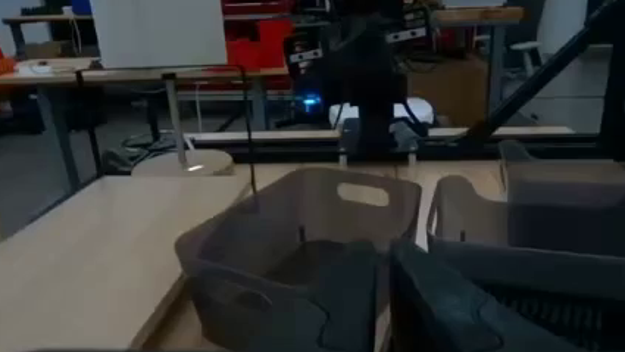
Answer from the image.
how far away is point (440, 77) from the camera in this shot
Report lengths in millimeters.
2486 millimeters.
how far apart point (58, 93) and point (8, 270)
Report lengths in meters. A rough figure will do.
2.39 meters.
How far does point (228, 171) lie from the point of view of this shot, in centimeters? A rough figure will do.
70 centimeters.
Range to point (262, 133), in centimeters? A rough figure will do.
86 centimeters.
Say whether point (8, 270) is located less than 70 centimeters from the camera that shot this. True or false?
True.
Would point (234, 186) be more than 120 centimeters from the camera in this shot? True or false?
False.
